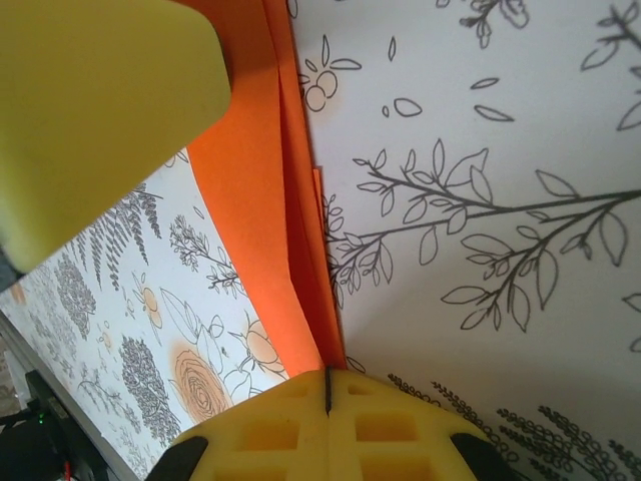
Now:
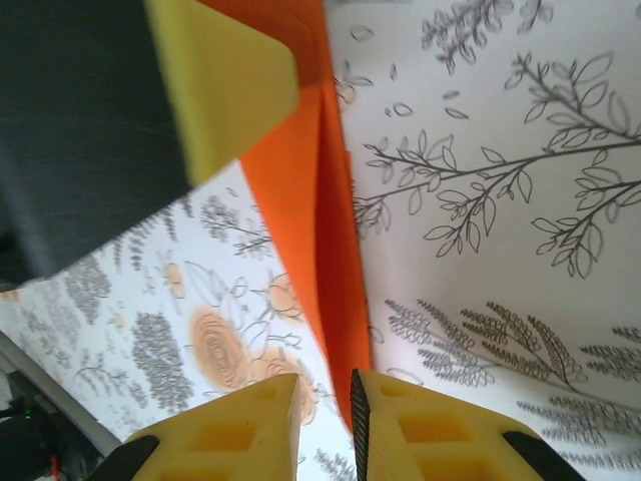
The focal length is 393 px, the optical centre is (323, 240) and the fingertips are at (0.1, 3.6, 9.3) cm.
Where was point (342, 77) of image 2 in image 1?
[317, 58]
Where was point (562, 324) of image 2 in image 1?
out of view
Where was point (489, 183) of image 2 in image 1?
[548, 229]
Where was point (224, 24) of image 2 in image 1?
out of view
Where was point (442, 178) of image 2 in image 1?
[469, 215]
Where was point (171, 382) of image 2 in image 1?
[160, 414]
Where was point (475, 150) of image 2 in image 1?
[524, 174]
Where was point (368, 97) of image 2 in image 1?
[356, 88]
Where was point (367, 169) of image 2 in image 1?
[359, 194]
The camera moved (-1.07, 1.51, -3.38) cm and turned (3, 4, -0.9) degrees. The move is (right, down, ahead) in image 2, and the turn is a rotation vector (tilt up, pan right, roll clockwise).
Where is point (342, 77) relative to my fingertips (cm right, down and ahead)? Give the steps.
Same point in image 1: (317, 58)
Lens distortion: small
With the camera's turn undone = (317, 58) rotated by (-3, -4, 0.9) degrees = (293, 82)
Disparity in x = 293 - 342 = -49 px
Pixels from centre = 293 - 323 = -30 px
Depth = (focal length × move right - pixels from centre × move ahead) / disparity = (393 × (-1.07) - (-30) × (-3.38)) / (-49) = (-420.51 - 101.4) / (-49) = -521.91 / (-49) = 10.7 cm
Right of the camera = (x - centre x) × depth / focal length = (342 - 323) × 10.7 / 393 = 0.5 cm
Down from the camera = (y - centre y) × depth / focal length = (77 - 240) × 10.7 / 393 = -4.4 cm
From the fingertips = (right, down, depth) - fingertips = (0.5, -4.4, 10.7) - (0.1, 3.6, 9.3) = (0.4, -8.0, 1.4) cm
Is that point where the fingertips would close? no
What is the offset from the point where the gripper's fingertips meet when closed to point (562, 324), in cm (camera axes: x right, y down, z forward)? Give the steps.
Same point in image 1: out of view, so can't triangulate
Depth by eye ≈ 8.7 cm
Right of the camera = (x - centre x) × depth / focal length = (562 - 323) × 8.7 / 393 = 5.3 cm
Down from the camera = (y - centre y) × depth / focal length = (324 - 240) × 8.7 / 393 = 1.9 cm
From the fingertips = (right, down, depth) - fingertips = (5.3, 1.9, 8.7) - (0.1, 3.6, 9.3) = (5.2, -1.7, -0.6) cm
Is that point where the fingertips would close? no
